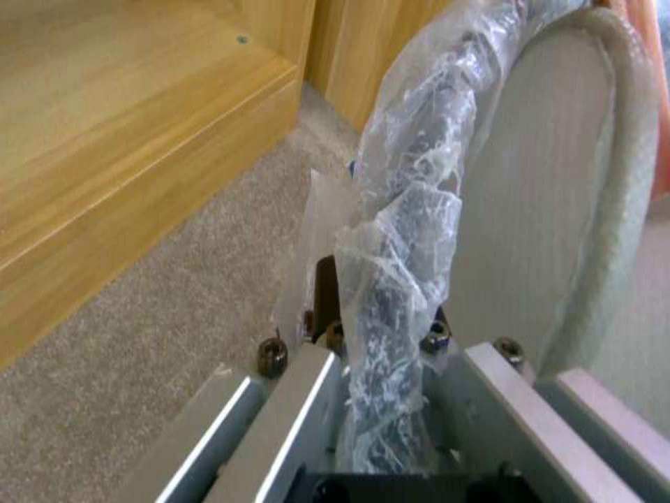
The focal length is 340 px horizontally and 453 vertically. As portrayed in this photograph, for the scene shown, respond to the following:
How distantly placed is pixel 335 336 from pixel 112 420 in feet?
0.953

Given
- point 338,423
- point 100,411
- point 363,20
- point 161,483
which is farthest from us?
point 363,20

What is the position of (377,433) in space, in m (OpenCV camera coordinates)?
(0.012, 0.038, 0.097)

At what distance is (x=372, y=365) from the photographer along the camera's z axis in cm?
9.8

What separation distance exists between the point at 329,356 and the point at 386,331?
0.063 ft

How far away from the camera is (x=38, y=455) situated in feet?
0.902

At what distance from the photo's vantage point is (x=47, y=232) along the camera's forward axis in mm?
266

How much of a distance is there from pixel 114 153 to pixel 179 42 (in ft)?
0.495

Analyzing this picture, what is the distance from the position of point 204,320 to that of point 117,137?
0.157 meters

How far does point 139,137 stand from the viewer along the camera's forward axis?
329 mm

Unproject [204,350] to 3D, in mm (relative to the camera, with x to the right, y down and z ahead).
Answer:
(-132, 72, 345)

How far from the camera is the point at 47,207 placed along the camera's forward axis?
10.81 inches

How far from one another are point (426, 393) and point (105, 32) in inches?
17.90

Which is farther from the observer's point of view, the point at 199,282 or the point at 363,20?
the point at 363,20

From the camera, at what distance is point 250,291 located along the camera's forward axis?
0.386 m

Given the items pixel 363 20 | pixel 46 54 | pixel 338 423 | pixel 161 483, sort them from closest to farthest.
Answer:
pixel 161 483
pixel 338 423
pixel 46 54
pixel 363 20

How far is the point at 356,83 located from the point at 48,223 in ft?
1.368

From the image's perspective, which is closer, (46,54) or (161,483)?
(161,483)

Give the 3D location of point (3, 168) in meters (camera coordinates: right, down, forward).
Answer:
(-0.275, -0.055, 0.278)

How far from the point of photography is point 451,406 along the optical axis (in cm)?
9.6

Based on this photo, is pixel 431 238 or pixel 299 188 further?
pixel 299 188

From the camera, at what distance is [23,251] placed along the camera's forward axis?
25.5 cm

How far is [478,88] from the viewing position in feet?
0.406
